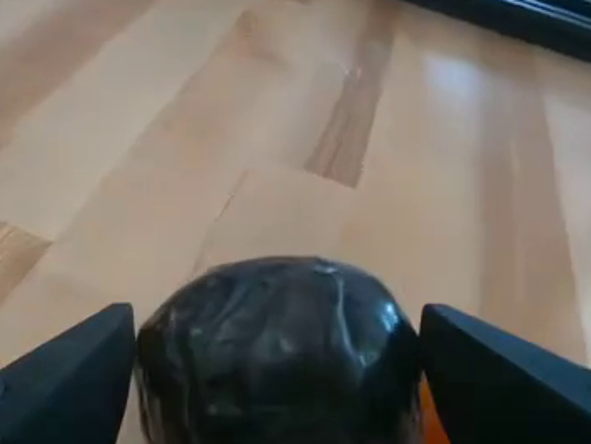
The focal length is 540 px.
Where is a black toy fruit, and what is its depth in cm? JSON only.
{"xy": [277, 378], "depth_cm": 9.0}
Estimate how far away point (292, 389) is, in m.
0.09
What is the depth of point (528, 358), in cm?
7.9
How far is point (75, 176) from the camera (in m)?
0.19
